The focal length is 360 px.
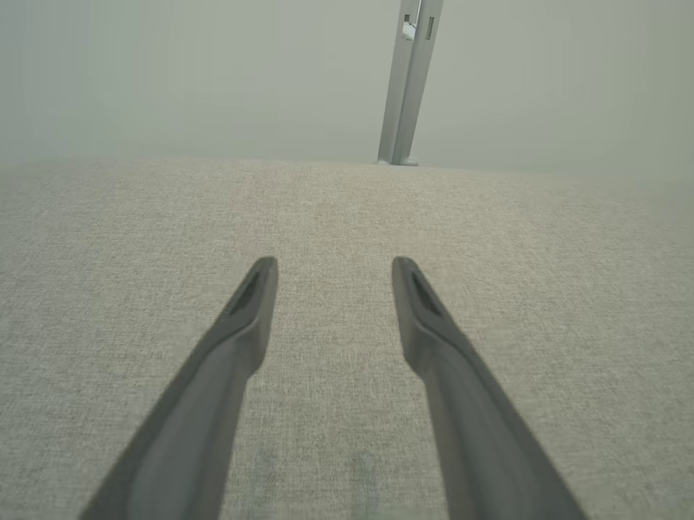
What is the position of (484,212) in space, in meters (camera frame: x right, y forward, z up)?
(0.128, 0.334, 0.045)

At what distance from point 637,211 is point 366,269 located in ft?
1.041

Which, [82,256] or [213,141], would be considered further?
[213,141]

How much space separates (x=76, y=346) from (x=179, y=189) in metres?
0.179

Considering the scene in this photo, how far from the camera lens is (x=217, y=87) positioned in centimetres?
61.7

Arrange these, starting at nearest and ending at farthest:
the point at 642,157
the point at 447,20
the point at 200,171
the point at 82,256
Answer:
1. the point at 82,256
2. the point at 200,171
3. the point at 447,20
4. the point at 642,157

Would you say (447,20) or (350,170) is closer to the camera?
(350,170)

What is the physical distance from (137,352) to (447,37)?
686 mm

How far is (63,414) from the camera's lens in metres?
0.157

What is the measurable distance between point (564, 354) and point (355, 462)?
13.8 cm

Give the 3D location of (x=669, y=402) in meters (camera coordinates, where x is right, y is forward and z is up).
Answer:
(0.176, 0.197, -0.078)

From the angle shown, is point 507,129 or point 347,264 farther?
point 507,129

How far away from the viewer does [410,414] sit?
177 mm

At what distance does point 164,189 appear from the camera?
12.55 inches

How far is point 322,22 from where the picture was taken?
0.574m

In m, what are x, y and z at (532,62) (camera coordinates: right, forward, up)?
(0.348, 0.658, 0.371)

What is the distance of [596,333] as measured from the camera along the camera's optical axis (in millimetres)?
228

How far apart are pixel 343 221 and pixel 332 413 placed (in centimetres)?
16.4

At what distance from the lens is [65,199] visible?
11.60 inches

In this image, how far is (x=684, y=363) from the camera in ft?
0.713

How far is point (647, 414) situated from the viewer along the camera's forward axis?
7.50 inches

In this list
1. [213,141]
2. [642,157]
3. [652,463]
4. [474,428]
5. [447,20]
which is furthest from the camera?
[642,157]

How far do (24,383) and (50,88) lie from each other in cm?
67.7
